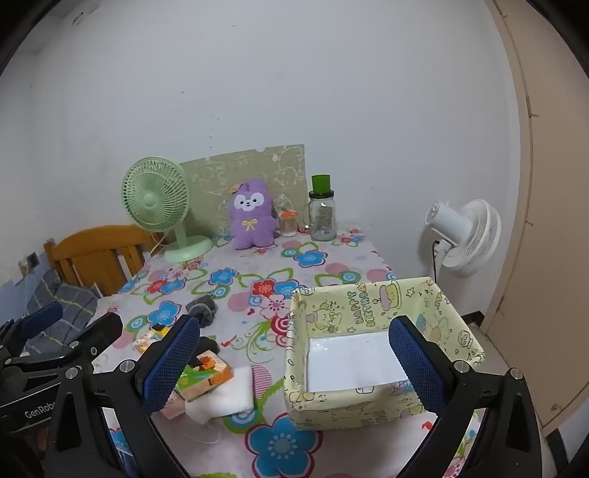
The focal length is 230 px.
camera range to pixel (296, 255): 59.8 cm
pixel (203, 405) observed depth: 20.2 cm
3D dist pixel (296, 255) to pixel (274, 237): 12.7 cm
depth margin pixel (274, 237) over pixel (441, 339): 47.8 cm
farther of pixel (151, 198) and pixel (414, 212): pixel (414, 212)
